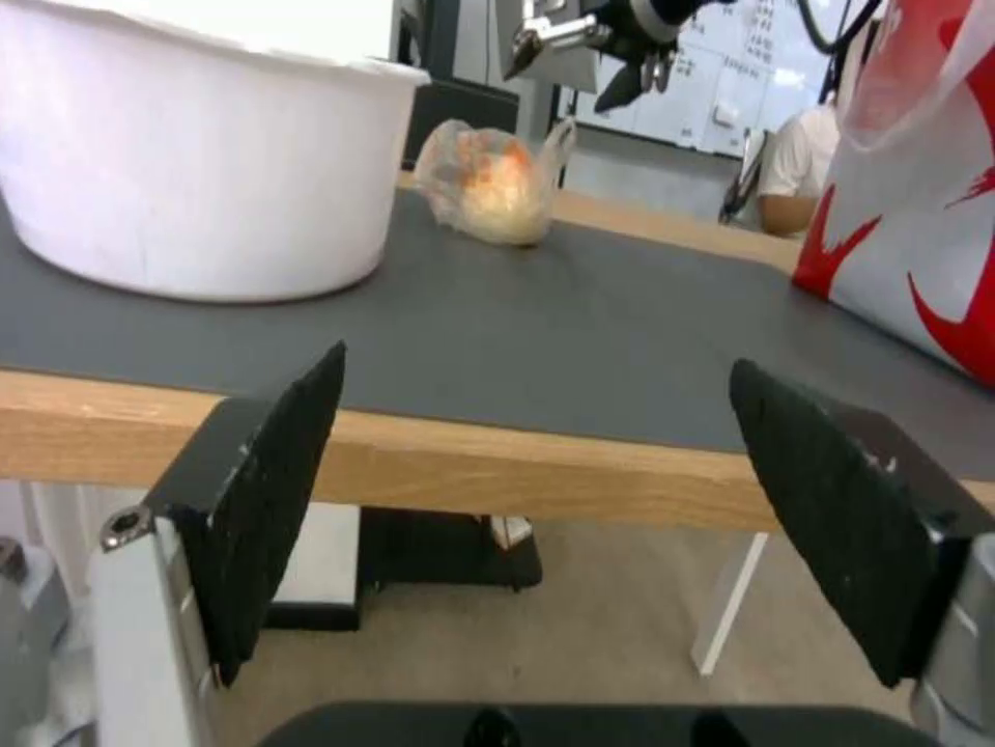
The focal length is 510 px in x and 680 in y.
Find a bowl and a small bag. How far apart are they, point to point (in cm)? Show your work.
Bowl: at (196, 157), depth ≈ 20.6 cm
Small bag: at (492, 191), depth ≈ 41.4 cm
Difference across the image ≈ 12.9 cm
Depth difference = 41.4 - 20.6 = 20.8 cm
Total distance = √(difference across the image² + depth difference²) = √(12.9² + 20.8²) = 24.5 cm
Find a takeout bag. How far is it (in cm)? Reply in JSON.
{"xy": [912, 206], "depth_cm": 42.1}
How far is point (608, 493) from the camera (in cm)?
21.5
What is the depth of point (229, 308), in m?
0.24
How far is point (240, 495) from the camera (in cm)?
8.1
